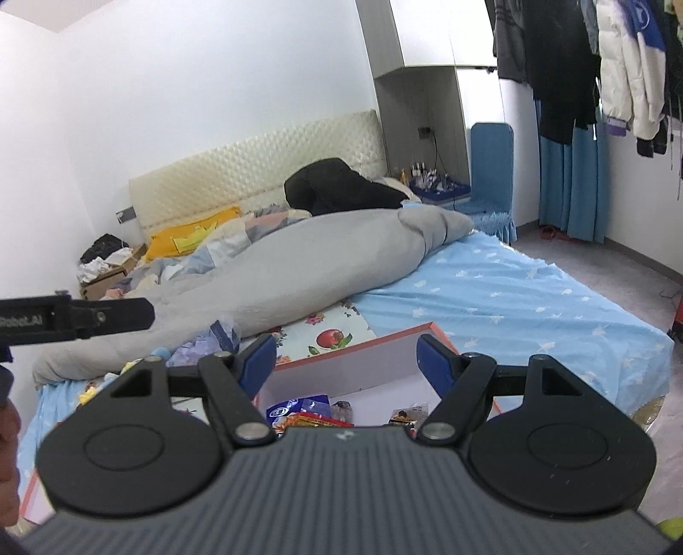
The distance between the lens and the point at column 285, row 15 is 1695 millimeters.
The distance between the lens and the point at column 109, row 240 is 1858 millimeters.
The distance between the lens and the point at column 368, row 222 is 1102 millimeters.
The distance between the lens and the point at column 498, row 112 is 1805 millimeters.
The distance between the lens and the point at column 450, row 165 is 2094 millimeters.
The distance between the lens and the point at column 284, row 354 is 743 millimeters.
